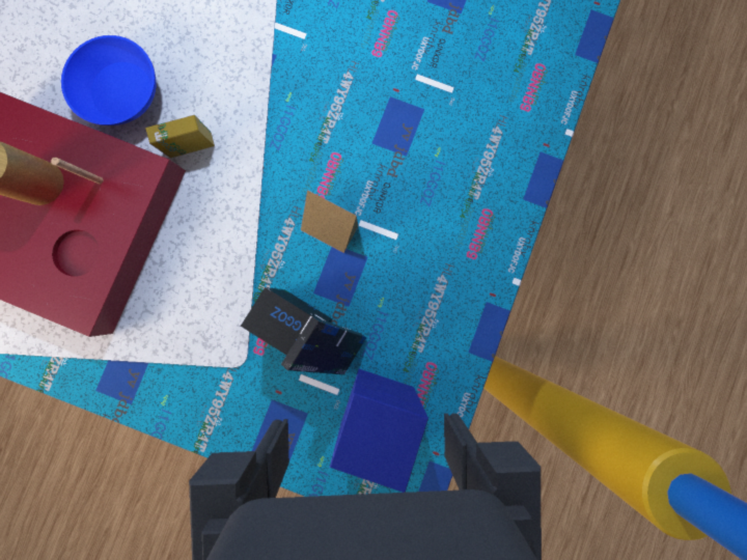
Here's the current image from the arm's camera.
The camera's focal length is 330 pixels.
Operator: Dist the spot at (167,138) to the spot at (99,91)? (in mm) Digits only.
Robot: 122
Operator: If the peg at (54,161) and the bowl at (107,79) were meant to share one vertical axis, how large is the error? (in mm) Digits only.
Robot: 111
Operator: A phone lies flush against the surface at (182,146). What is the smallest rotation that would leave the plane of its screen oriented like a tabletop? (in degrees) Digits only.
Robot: 90
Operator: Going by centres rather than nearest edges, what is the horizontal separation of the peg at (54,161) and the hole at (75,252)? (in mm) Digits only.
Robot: 77
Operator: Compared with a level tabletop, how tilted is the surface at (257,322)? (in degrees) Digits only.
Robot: 0
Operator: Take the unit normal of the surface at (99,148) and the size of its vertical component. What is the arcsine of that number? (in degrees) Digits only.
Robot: 90
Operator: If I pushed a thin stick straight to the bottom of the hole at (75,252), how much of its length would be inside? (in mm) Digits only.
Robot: 5
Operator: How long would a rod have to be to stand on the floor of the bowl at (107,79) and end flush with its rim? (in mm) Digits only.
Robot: 19
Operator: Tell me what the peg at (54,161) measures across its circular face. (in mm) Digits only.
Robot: 7
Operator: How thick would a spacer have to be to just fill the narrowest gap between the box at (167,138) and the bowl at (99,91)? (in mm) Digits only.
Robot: 27
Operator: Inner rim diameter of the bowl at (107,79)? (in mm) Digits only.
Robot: 93
